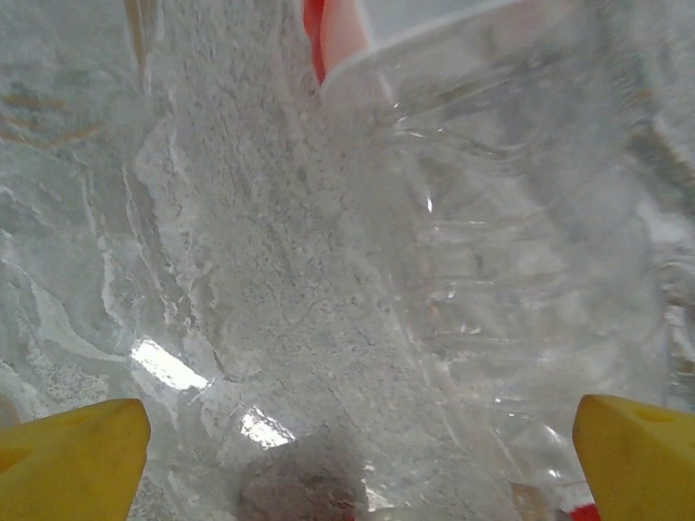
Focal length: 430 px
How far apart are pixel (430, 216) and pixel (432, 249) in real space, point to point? Roughly 0.4 in in a straight line.
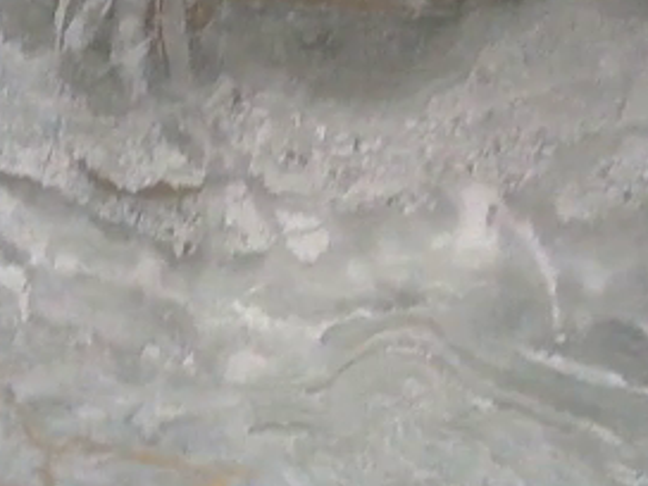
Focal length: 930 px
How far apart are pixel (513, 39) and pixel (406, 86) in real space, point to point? Roughly 1.2 in in a straight line.
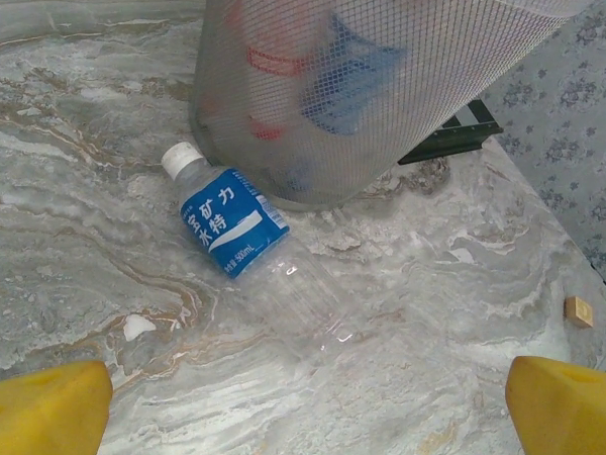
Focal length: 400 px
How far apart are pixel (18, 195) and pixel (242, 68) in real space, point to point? Roughly 7.7 in in a straight line.
